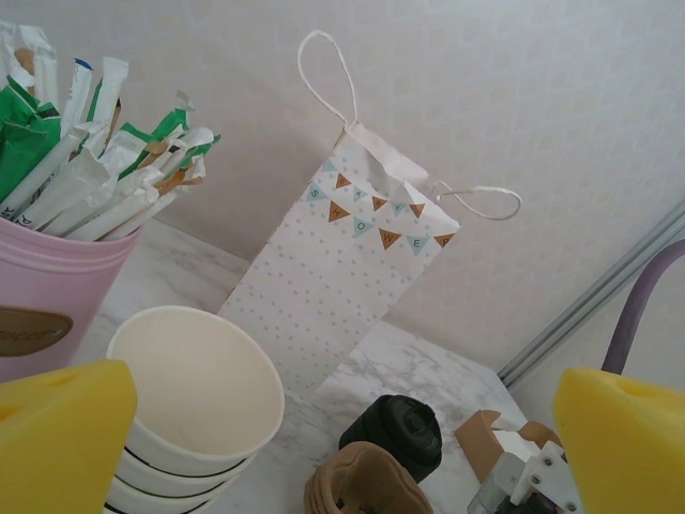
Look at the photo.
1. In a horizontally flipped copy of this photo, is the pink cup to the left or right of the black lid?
Right
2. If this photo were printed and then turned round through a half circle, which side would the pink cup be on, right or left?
Right
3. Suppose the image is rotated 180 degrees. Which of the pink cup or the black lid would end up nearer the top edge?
The black lid
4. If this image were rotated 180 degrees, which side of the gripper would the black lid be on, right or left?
Left
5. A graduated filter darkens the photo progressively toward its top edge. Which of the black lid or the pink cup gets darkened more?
The pink cup
